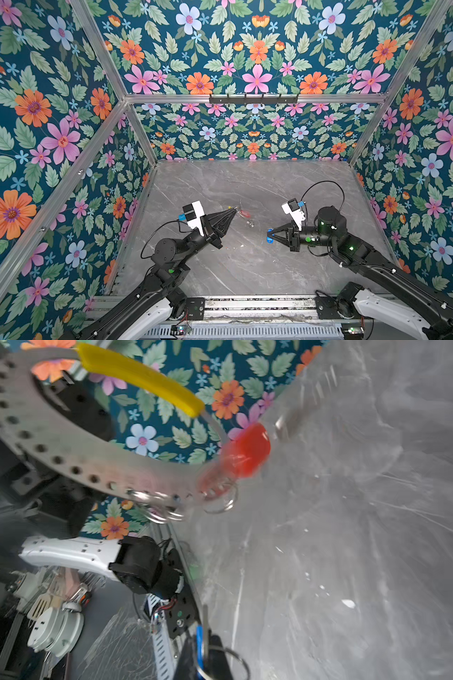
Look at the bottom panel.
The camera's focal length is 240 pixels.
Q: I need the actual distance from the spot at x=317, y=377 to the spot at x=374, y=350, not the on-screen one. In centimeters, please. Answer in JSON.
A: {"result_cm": 11.4}
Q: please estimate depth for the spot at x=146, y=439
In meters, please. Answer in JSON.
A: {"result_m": 0.666}
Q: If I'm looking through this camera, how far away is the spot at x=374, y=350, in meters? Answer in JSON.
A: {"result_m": 0.541}
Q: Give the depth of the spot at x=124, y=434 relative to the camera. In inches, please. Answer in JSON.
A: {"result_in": 25.1}
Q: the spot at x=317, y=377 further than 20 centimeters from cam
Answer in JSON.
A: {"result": true}
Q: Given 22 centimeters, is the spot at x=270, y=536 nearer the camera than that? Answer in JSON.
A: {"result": false}
